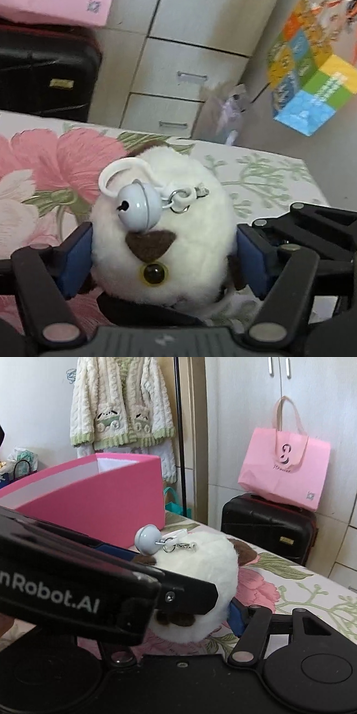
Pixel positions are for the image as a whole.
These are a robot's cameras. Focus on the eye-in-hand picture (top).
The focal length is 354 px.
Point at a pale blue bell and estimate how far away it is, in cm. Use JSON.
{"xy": [137, 205], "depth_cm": 13.8}
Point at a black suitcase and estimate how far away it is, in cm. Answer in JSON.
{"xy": [22, 70], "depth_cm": 66.5}
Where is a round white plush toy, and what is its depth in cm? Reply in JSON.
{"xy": [163, 235], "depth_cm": 13.5}
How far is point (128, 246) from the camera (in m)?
0.134
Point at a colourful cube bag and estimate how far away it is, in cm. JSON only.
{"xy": [314, 83], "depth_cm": 63.9}
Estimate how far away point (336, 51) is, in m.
0.632
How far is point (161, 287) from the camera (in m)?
0.130
